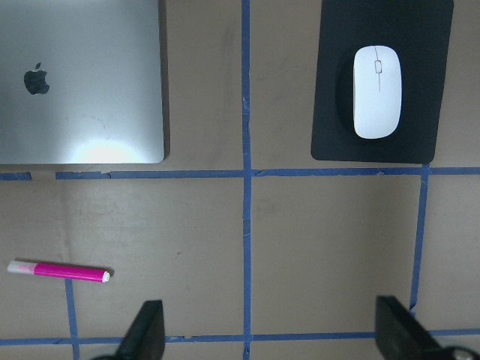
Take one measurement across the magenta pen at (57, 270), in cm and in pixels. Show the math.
Actual size ~ 13.8 cm
Opposite edges: (8, 265), (110, 276)
Size in the image = sqrt((110 - 8)**2 + (276 - 265)**2) = 103 px
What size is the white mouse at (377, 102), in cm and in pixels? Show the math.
Actual size ~ 11.2 cm
Opposite edges: (377, 45), (377, 138)
Size in the image = 138 - 45 = 93 px
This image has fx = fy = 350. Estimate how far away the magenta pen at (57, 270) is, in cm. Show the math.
Depth = focal length * actual size / size in the image = 350 * 13.8 / 103 = 46.9 cm
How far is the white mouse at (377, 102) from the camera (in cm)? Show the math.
Depth = focal length * actual size / size in the image = 350 * 11.2 / 93 = 42.2 cm
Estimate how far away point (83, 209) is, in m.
0.461
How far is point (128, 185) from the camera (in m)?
0.457
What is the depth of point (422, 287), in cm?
49.4
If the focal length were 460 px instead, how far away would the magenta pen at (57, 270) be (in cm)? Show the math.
Depth = focal length * actual size / size in the image = 460 * 13.8 / 103 = 61.6 cm
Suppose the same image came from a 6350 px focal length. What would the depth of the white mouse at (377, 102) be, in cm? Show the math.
Depth = focal length * actual size / size in the image = 6350 * 11.2 / 93 = 764.7 cm
